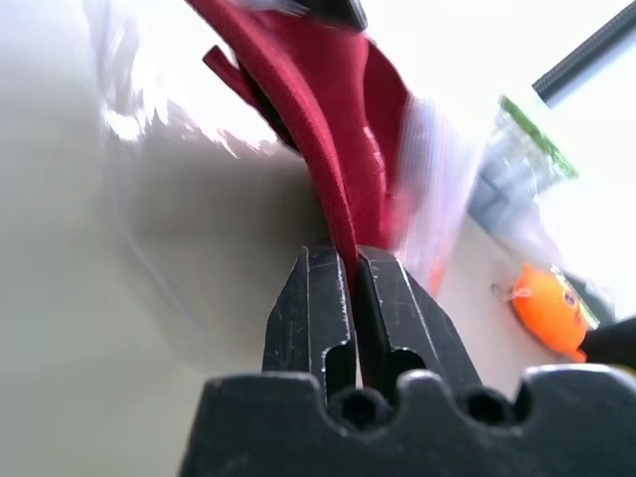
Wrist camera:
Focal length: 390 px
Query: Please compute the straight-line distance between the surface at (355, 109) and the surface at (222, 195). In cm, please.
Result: As the crow flies, the surface at (355, 109) to the surface at (222, 195) is 12.6 centimeters.
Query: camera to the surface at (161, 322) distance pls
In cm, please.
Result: From where the picture was taken, the surface at (161, 322) is about 17.7 centimeters away.
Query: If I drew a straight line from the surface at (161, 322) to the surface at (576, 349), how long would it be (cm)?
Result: The surface at (161, 322) and the surface at (576, 349) sit about 42.4 centimeters from each other.
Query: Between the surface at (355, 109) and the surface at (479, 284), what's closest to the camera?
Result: Between the surface at (355, 109) and the surface at (479, 284), the one more in the foreground is the surface at (355, 109).
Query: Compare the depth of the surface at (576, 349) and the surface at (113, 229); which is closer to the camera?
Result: Of the surface at (576, 349) and the surface at (113, 229), the shallower in depth is the surface at (113, 229).
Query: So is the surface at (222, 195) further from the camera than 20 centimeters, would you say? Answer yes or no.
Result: Yes
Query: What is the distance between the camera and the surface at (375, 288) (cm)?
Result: The surface at (375, 288) lies at roughly 7.5 centimeters from the camera.
